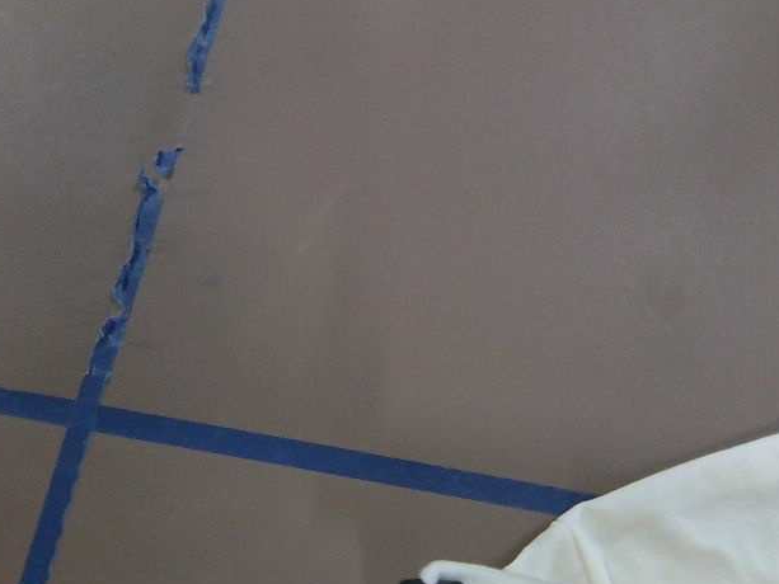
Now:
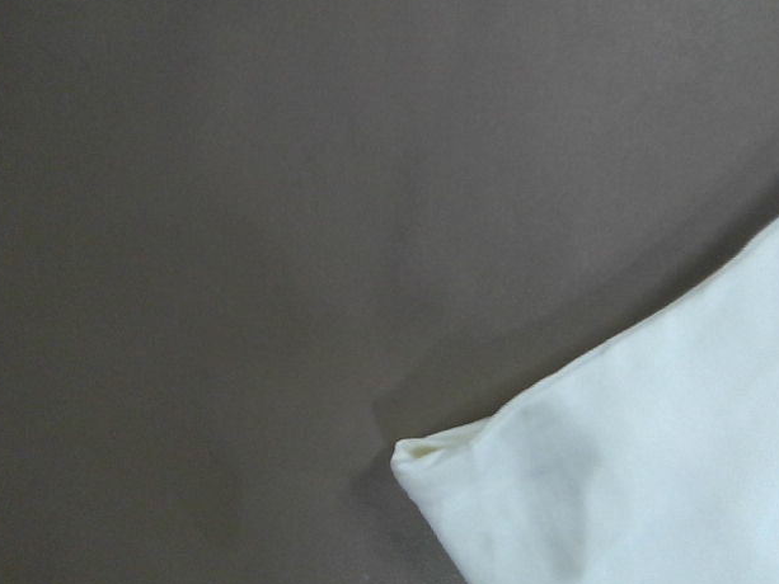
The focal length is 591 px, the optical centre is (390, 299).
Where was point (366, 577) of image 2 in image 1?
out of view
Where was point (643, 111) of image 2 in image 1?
out of view
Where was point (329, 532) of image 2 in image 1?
out of view
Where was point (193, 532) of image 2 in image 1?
out of view
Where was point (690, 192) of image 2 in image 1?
out of view
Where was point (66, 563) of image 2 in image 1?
out of view
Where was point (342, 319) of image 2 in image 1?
out of view
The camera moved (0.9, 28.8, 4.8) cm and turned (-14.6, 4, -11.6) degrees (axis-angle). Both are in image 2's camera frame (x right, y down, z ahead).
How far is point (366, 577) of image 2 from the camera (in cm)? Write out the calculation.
Same point in image 1: out of view, so can't triangulate
Depth by eye ≈ 18.9 cm
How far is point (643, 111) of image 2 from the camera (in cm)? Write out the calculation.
Same point in image 1: out of view, so can't triangulate
Depth by eye ≈ 20.0 cm
